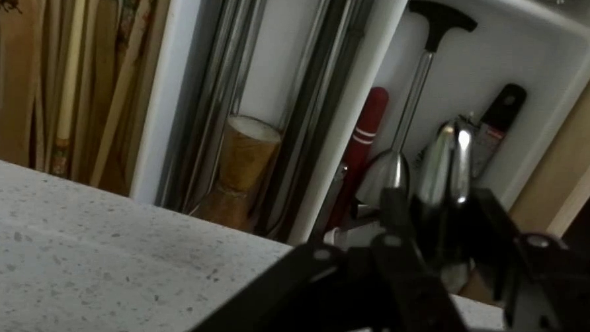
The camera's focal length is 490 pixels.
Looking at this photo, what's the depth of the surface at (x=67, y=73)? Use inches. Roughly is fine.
around 13 inches
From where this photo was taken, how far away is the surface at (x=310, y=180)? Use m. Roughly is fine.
around 0.36 meters
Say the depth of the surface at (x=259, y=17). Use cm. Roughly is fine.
around 32 centimeters
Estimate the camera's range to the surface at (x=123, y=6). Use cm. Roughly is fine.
around 31 centimeters
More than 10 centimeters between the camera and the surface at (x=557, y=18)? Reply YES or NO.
YES
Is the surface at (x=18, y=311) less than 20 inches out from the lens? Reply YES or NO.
YES
